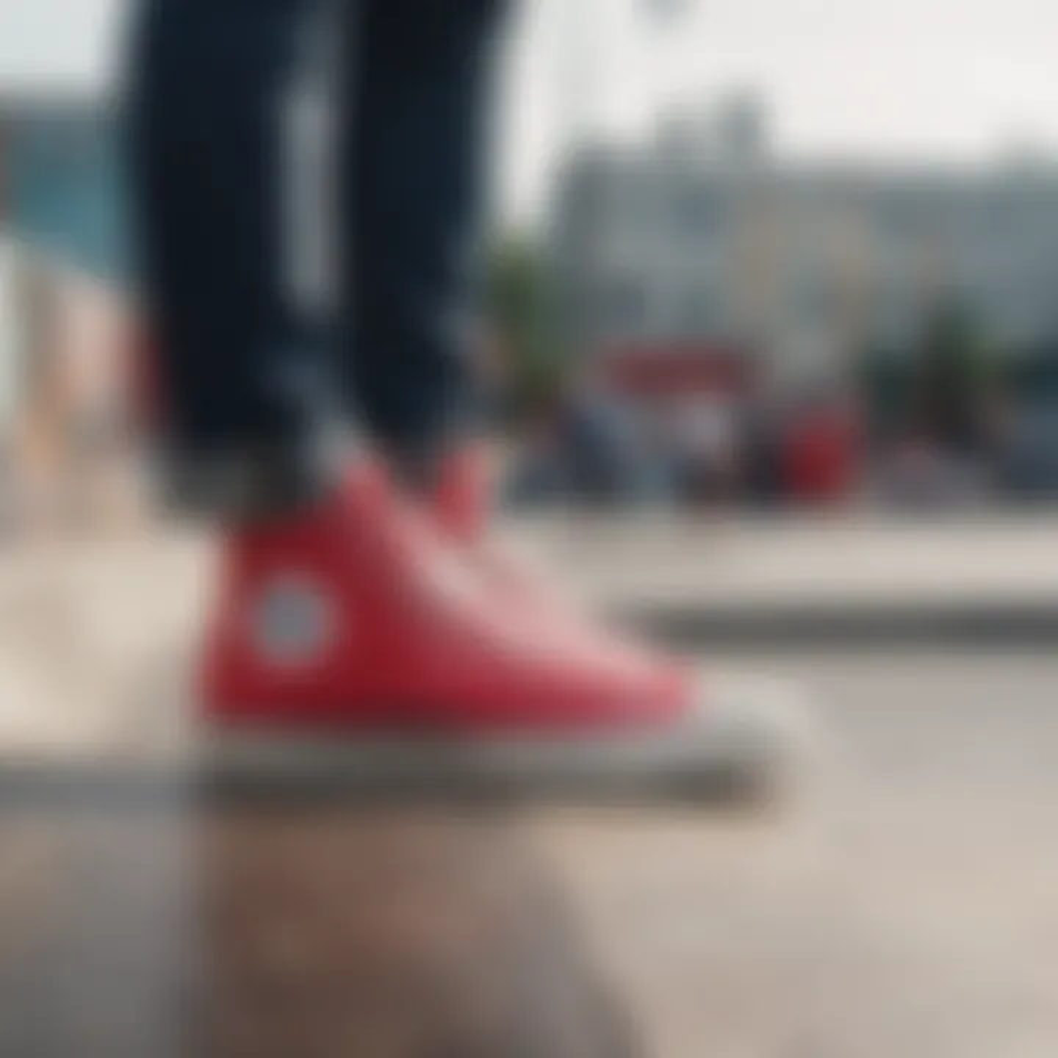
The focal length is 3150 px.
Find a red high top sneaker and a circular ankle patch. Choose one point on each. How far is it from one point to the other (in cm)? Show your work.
Red high top sneaker: pixel (441, 664), depth ≈ 151.7 cm
Circular ankle patch: pixel (293, 622), depth ≈ 153.0 cm
Offset across the image ≈ 7.5 cm
Depth offset = 153.0 - 151.7 = 1.3 cm
Straight-line distance = sqrt(offset across the image^2 + depth offset^2) = sqrt(7.5^2 + 1.3^2) = 7.6 cm
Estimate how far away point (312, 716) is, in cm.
152.1
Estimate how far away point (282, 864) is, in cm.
133.8
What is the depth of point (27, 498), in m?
1.897
